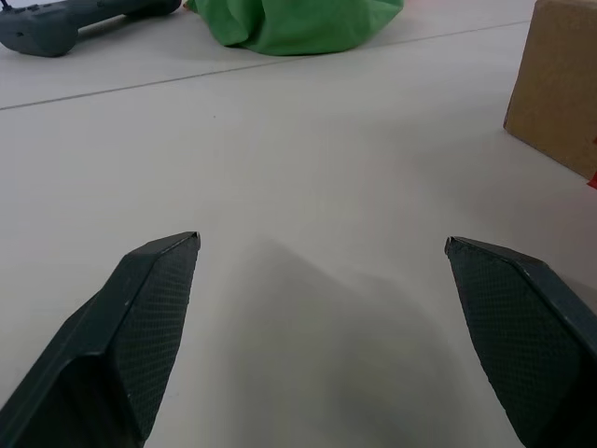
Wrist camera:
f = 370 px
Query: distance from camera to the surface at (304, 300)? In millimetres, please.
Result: 113
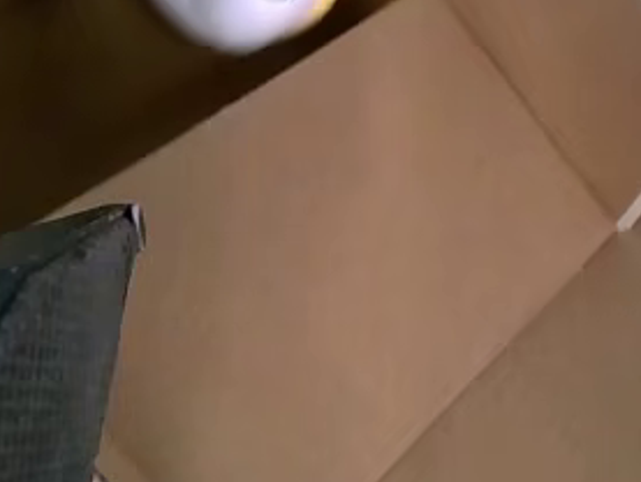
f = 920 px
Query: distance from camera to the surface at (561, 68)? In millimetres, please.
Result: 255
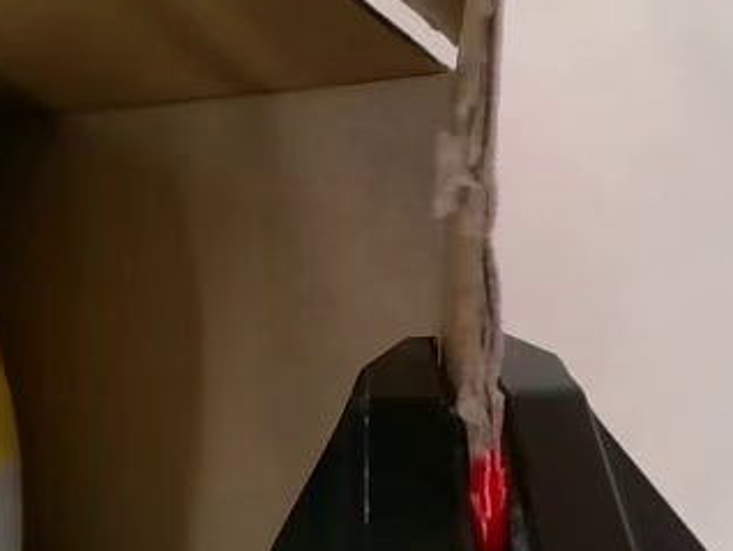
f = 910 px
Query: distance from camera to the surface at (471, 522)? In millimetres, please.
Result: 63
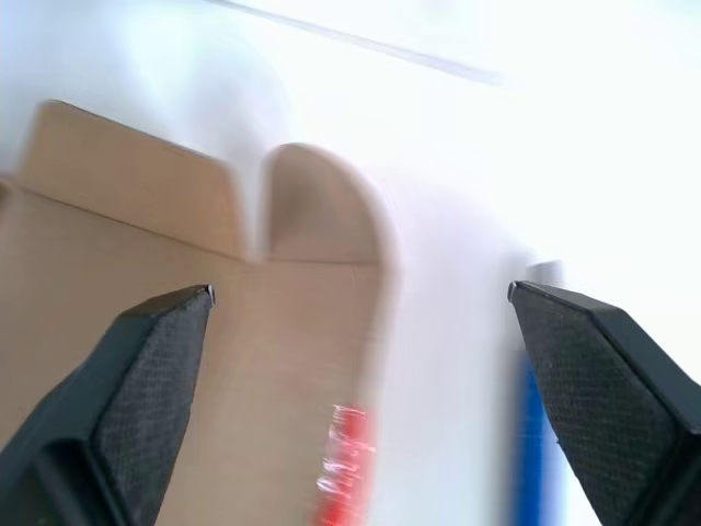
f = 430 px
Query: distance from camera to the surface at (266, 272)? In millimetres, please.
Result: 178
